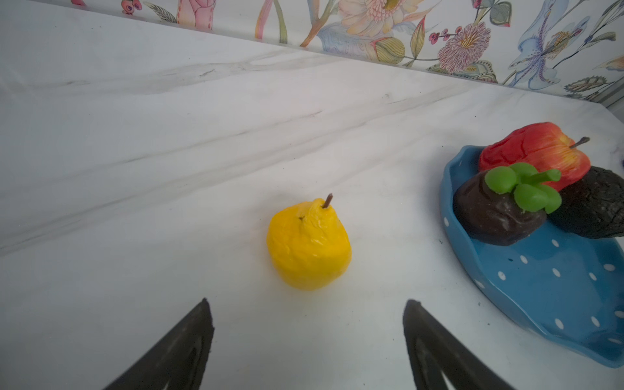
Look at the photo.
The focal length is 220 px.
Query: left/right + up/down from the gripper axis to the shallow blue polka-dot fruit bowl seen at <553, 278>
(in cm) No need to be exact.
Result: right: 22, then down: 7
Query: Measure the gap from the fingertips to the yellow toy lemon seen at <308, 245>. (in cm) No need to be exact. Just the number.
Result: 4
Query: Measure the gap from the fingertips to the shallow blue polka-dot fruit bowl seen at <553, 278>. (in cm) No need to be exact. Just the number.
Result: 24
